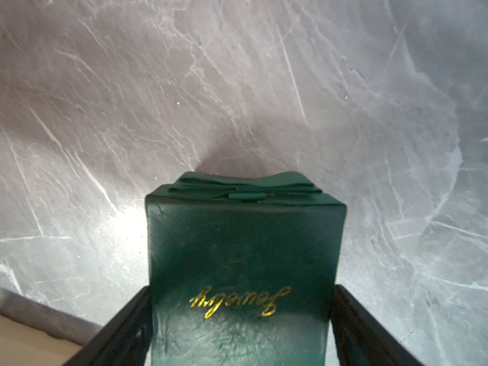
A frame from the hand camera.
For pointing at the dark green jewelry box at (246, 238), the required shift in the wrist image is up.
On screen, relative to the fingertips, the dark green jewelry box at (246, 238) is higher.
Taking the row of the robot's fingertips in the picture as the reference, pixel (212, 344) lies below it.
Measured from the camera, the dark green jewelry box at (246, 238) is 0.087 m away.
